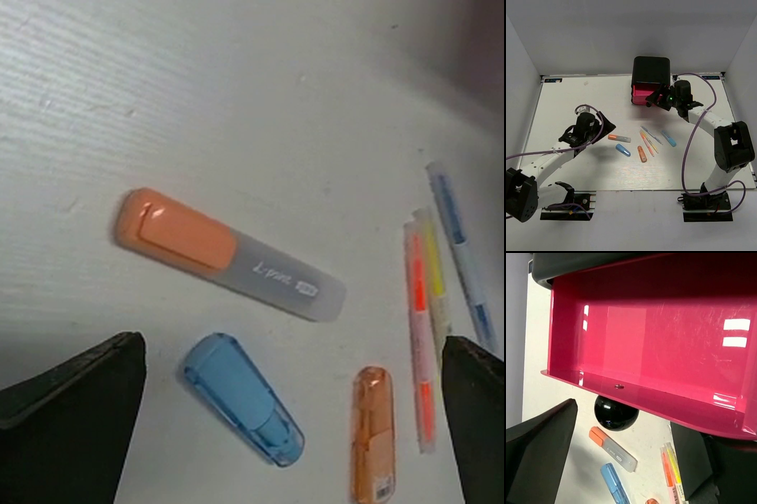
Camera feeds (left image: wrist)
Input: Suppose you drive the end effector forward by 60 millimetres. Would you still come up short of the yellow pen at column 436, row 279?
Output: yes
Input: Approach-axis distance from fingertips to the thin pink pen at column 420, row 336, please. Use a full sentence.
Output: Depth-wise, along the approach, the thin pink pen at column 420, row 336 lies in front of the fingers by 108 millimetres.
Input: How far off is the orange-capped highlighter at column 220, row 253 from whoever took this picture? Use a full sentence.
Output: In this image, the depth of the orange-capped highlighter at column 220, row 253 is roughly 233 millimetres.
